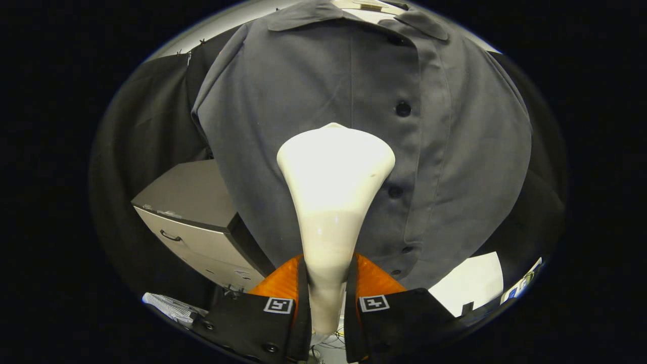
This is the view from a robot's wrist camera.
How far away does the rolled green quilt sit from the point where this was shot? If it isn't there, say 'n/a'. n/a
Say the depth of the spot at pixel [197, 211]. About 25.8cm
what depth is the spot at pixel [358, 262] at About 11.4cm
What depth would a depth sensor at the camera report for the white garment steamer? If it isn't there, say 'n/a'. About 11.5cm
